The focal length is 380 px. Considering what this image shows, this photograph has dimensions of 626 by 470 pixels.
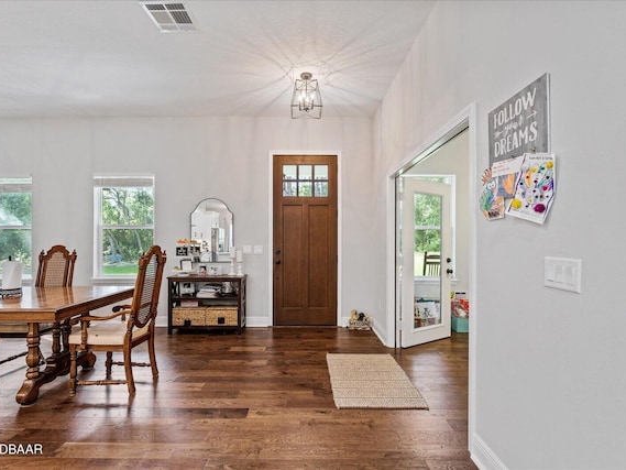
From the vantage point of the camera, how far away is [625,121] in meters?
1.11

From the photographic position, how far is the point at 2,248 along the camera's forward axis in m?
5.36

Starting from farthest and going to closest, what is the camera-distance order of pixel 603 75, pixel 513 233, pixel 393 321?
pixel 393 321 → pixel 513 233 → pixel 603 75

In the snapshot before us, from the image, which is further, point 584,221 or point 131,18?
point 131,18

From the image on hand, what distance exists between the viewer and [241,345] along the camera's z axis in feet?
14.3

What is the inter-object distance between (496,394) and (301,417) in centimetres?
125

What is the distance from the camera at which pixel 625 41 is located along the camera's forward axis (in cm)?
111

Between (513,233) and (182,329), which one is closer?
(513,233)

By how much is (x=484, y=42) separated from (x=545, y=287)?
1.29 meters

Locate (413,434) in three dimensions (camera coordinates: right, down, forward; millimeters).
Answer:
(616, 1227, 2362)

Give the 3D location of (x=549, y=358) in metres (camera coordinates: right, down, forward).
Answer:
(0.91, 0.47, 1.48)

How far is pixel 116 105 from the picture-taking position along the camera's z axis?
4.85m

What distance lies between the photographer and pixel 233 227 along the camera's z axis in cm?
533

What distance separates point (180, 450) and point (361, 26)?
10.7 feet

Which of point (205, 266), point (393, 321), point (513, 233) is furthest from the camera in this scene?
point (205, 266)

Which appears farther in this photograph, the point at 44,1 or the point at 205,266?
the point at 205,266

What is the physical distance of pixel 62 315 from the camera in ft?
8.60

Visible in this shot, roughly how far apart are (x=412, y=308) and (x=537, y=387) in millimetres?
2728

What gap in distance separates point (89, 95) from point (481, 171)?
14.9 ft

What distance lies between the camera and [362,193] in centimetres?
537

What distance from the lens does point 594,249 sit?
4.06ft

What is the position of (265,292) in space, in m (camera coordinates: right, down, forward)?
(-0.66, 0.80, 5.33)

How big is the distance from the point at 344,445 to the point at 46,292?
2.92 meters
